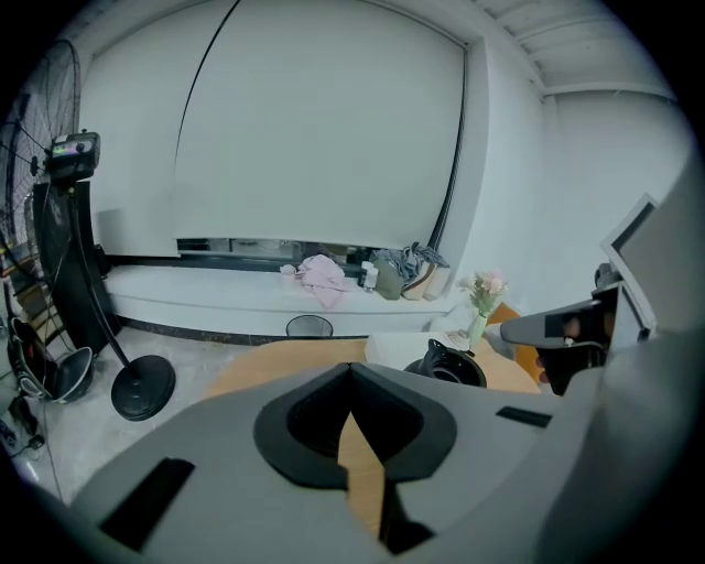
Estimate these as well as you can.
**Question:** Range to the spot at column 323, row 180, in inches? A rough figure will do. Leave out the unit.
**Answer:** 29

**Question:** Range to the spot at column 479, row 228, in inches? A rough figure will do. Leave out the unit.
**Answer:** 32

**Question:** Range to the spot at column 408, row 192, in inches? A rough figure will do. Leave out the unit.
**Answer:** 34

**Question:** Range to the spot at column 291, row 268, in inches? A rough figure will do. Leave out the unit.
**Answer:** 31

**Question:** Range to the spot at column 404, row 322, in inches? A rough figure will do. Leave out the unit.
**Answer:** 38

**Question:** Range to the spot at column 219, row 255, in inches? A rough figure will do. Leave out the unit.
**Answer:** 36

